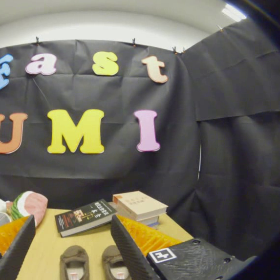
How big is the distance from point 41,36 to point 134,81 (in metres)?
0.932

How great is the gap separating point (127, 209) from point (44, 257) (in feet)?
1.306

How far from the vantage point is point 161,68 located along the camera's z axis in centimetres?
117.0

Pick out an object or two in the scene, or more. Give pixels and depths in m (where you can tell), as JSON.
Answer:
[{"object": "dark book", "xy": [85, 217], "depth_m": 0.546}, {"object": "wooden table", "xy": [46, 271]}]

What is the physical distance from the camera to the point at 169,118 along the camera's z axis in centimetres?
112.3

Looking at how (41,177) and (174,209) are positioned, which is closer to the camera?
(41,177)

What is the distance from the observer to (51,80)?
880 mm

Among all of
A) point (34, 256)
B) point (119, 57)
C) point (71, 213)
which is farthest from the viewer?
point (119, 57)

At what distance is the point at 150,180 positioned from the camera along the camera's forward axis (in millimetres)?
1053

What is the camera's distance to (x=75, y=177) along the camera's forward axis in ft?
2.875

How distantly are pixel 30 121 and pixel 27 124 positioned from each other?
1.08 inches

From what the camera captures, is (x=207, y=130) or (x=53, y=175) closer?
(x=53, y=175)

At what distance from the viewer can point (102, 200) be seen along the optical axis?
0.681 metres

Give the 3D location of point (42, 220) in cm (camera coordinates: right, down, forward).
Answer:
(-42.8, 45.2, 55.2)

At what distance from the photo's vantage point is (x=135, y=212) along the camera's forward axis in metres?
0.566

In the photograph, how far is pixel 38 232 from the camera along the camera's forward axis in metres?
0.437

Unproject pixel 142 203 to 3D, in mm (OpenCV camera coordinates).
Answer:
(31, 320, 661)

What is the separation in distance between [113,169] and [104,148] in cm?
15.9
